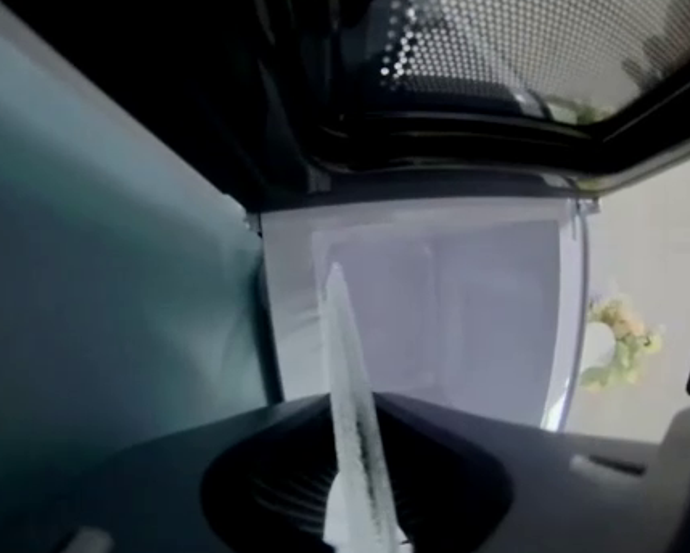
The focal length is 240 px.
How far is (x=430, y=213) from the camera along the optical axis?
0.466 ft

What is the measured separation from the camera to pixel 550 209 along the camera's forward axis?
5.47 inches

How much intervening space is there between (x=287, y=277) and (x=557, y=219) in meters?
0.193

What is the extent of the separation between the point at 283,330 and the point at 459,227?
129 mm

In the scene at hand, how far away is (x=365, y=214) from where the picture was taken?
0.144m

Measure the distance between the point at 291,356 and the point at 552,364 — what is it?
19.9cm

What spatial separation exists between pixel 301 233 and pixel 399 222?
0.058 m

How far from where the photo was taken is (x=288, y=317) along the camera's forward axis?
14.6cm

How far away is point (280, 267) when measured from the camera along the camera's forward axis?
141 millimetres

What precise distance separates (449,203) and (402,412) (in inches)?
4.77

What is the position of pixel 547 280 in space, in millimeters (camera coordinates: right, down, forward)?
(153, 3, 153)

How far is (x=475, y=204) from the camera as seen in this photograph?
14.0 centimetres

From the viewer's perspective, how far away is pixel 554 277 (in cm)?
15.0

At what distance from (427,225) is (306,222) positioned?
0.072 m

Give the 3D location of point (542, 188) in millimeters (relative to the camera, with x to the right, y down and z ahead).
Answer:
(131, -58, 130)

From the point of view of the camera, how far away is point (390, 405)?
0.285ft

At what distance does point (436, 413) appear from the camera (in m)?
0.074

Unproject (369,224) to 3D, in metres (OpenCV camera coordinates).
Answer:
(0.015, -0.032, 0.145)
